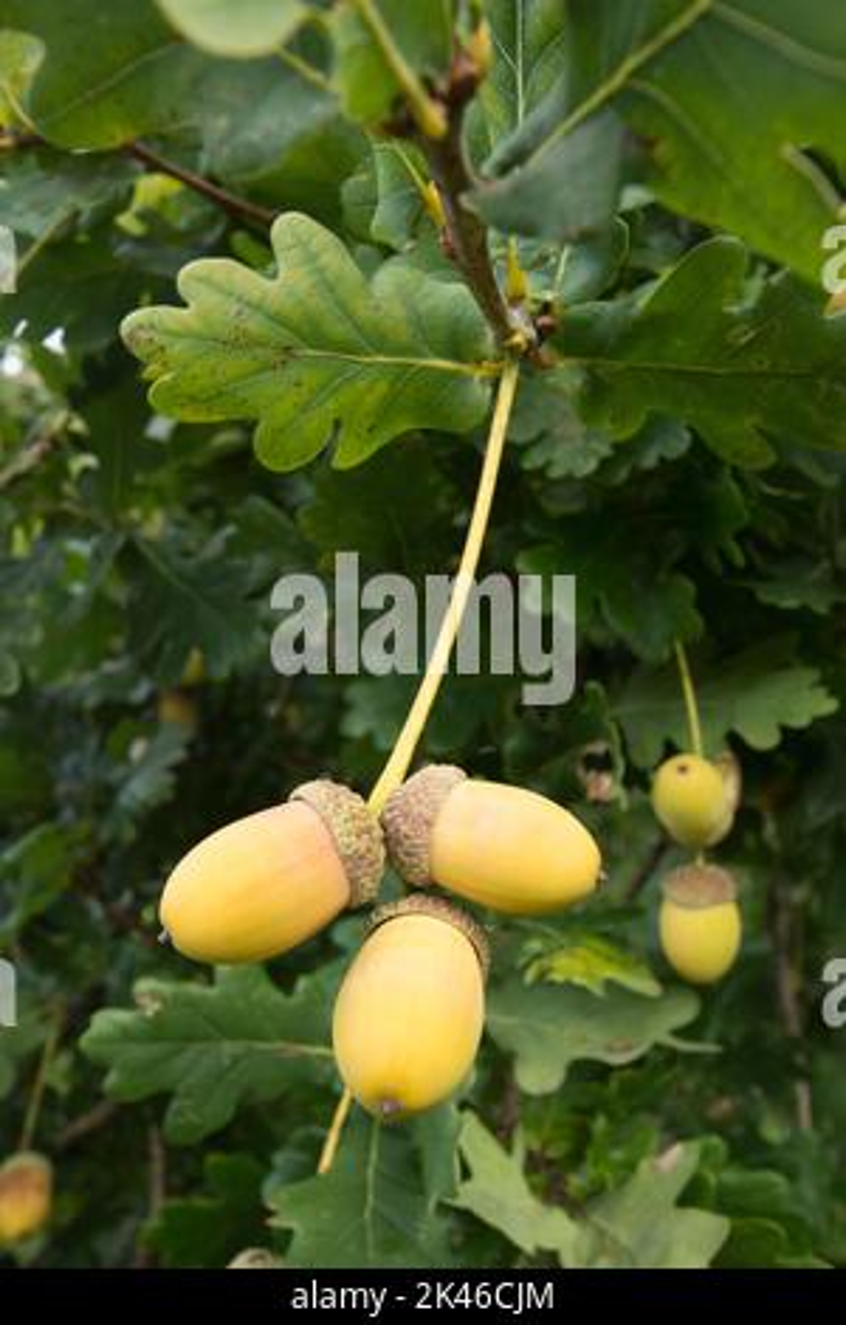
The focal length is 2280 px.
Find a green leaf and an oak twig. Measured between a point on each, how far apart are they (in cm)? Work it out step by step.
Green leaf: pixel (317, 350), depth ~ 33.8 cm
Oak twig: pixel (469, 235), depth ~ 29.7 cm
Difference across the image ~ 2.4 cm
Depth difference = 33.8 - 29.7 = 4.1 cm
Total distance = sqrt(difference across the image**2 + depth difference**2) = sqrt(2.4**2 + 4.1**2) = 4.8 cm
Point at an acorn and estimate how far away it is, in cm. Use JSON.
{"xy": [274, 878], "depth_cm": 28.4}
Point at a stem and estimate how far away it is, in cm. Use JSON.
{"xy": [438, 661], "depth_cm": 30.7}
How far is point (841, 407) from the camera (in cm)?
35.2
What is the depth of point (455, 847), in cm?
29.2
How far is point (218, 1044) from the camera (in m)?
0.48
